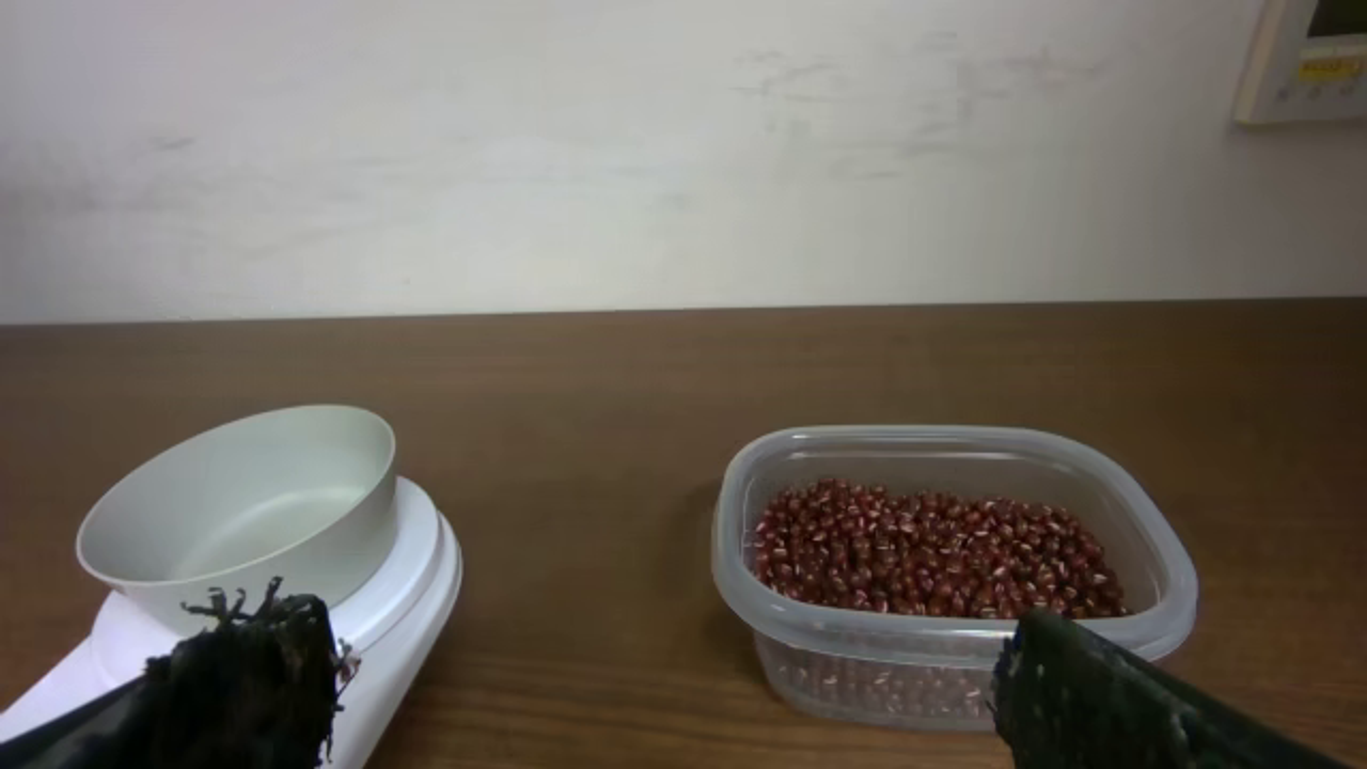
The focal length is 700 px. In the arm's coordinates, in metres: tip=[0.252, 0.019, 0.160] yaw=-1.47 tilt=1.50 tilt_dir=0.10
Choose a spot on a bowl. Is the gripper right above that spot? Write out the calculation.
Bowl: pixel (259, 503)
Spot straight below the gripper: below the picture
Error right in the picture ≈ -0.217 m
Error up in the picture ≈ 0.200 m
Picture right, in the arm's axes = (cos(yaw), sin(yaw)) = (cos(-1.47), sin(-1.47)) = (0.101, -0.995)
Picture up, in the arm's axes = (-sin(yaw), cos(yaw)) = (0.995, 0.101)
Move = error right × picture right + error up × picture up = -0.217 × (0.101, -0.995) + 0.200 × (0.995, 0.101) = (0.177, 0.236) m
New position = tip + move = (0.252, 0.019) + (0.177, 0.236) = (0.429, 0.255) m
Length of the move = √(0.177² + 0.236²) = 0.295 m
Lined up (within 0.02 m)? 0.295 ≥ 0.02, so no
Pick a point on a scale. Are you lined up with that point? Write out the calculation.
Scale: pixel (391, 616)
Spot straight below the gripper: below the picture
Error right in the picture ≈ -0.132 m
Error up in the picture ≈ 0.138 m
Picture right, in the arm's axes = (cos(yaw), sin(yaw)) = (cos(-1.47), sin(-1.47)) = (0.101, -0.995)
Picture up, in the arm's axes = (-sin(yaw), cos(yaw)) = (0.995, 0.101)
Move = error right × picture right + error up × picture up = -0.132 × (0.101, -0.995) + 0.138 × (0.995, 0.101) = (0.124, 0.145) m
New position = tip + move = (0.252, 0.019) + (0.124, 0.145) = (0.376, 0.164) m
Length of the move = √(0.124² + 0.145²) = 0.191 m
Lined up (within 0.02 m)? 0.191 ≥ 0.02, so no
